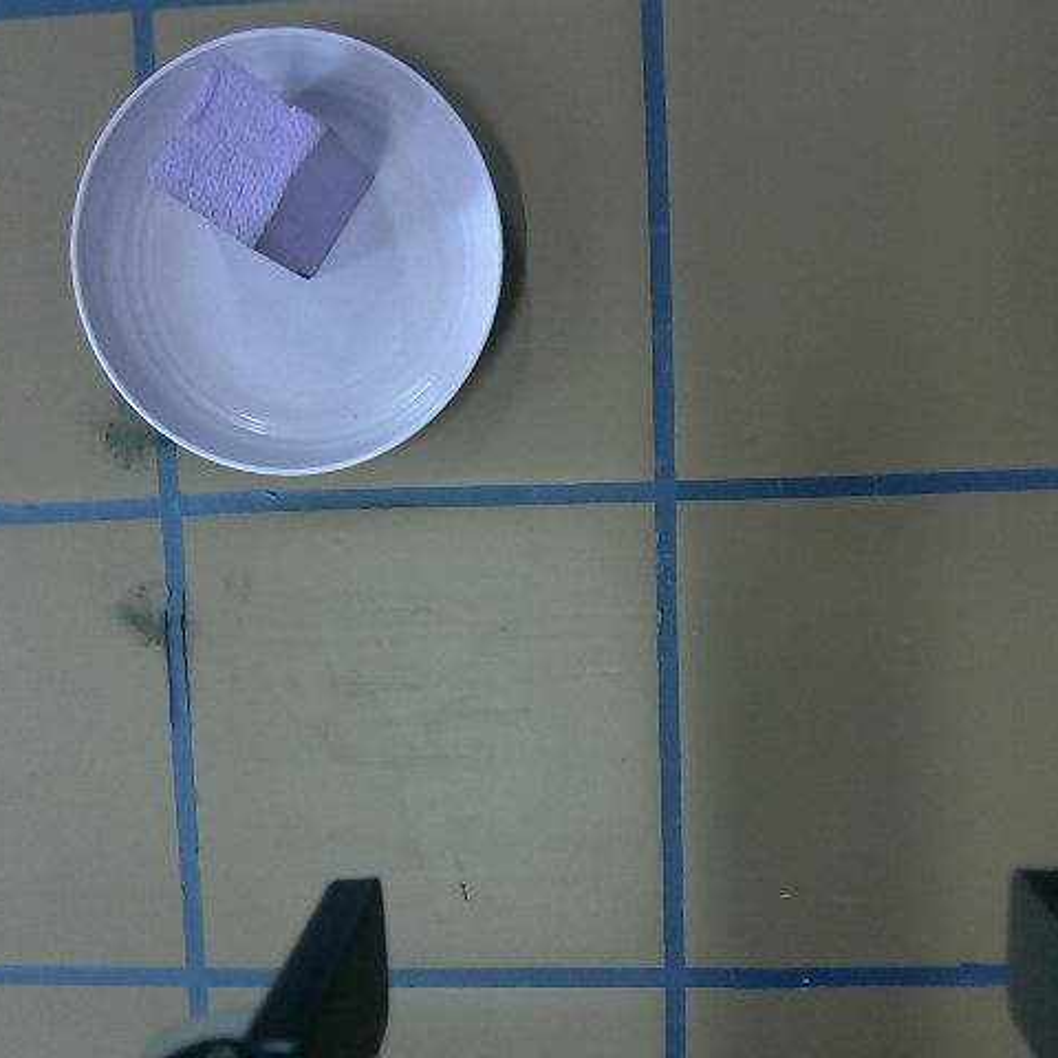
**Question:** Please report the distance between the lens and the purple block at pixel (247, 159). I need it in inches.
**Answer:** 16.3 in

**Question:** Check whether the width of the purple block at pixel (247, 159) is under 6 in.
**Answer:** yep

